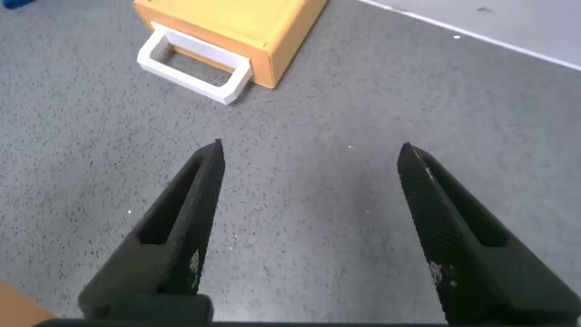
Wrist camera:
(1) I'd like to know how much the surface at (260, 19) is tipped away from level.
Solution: ~3°
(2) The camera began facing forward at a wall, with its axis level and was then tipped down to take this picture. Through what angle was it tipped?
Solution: ~69°
